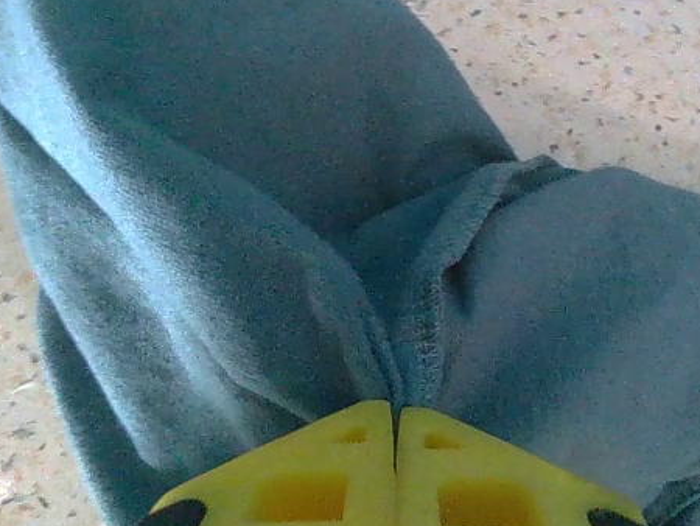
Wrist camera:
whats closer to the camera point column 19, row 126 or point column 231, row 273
point column 231, row 273
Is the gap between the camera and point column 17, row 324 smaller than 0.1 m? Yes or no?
no
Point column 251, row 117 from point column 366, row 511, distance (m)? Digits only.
0.106
